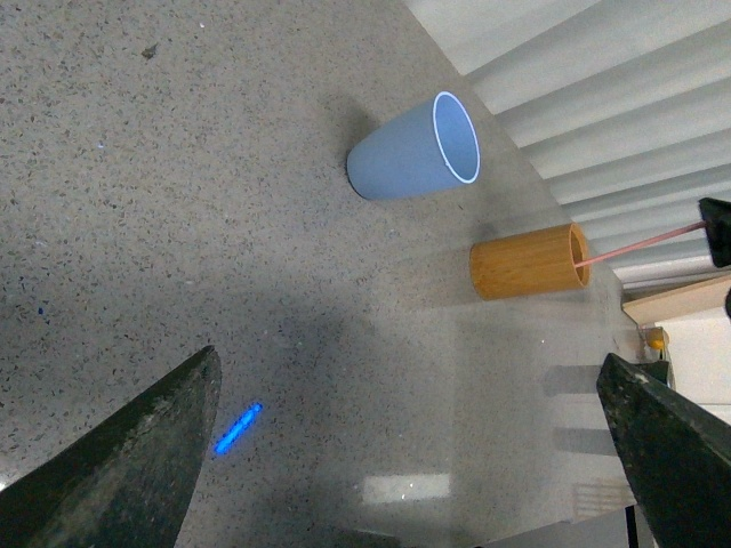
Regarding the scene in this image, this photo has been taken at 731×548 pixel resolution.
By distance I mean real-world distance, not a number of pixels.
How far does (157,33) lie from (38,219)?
0.149 meters

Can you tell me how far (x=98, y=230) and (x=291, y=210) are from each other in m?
0.147

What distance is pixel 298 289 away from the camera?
35.2cm

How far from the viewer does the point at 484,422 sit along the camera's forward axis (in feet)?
1.811

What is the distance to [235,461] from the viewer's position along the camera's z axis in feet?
0.931

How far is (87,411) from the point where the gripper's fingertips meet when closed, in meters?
0.199

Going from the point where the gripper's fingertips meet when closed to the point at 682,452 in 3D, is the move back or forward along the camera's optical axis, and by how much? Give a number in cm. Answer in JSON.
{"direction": "back", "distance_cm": 2.4}

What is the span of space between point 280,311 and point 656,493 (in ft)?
0.905

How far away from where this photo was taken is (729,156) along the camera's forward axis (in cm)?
78.8

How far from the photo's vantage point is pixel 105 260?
0.244 meters

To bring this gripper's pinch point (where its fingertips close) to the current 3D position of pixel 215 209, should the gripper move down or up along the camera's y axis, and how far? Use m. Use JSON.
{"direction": "up", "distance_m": 0.066}

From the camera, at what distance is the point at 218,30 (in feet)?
1.086

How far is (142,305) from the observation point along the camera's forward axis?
10.05 inches

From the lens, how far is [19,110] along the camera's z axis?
0.225 meters

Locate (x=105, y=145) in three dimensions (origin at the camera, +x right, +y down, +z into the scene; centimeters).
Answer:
(-14.6, -7.6, 25.4)

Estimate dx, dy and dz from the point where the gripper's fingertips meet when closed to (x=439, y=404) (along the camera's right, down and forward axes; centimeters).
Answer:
(6.8, 11.2, 37.7)

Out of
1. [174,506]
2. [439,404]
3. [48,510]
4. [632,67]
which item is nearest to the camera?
[48,510]

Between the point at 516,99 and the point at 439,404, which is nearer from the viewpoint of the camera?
the point at 439,404

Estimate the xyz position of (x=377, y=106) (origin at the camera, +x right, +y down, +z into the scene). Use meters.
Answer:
(0.014, -0.185, 0.483)

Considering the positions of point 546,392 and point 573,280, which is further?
point 546,392

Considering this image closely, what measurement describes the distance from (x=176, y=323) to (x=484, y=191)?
0.524m

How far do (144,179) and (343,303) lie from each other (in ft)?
0.597

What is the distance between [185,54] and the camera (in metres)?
0.306

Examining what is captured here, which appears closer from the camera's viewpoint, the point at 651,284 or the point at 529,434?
the point at 529,434

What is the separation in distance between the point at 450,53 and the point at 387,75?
0.193m

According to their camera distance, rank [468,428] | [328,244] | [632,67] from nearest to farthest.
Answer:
[328,244] → [468,428] → [632,67]

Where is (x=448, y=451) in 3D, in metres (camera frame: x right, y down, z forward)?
(0.088, 0.180, 0.477)
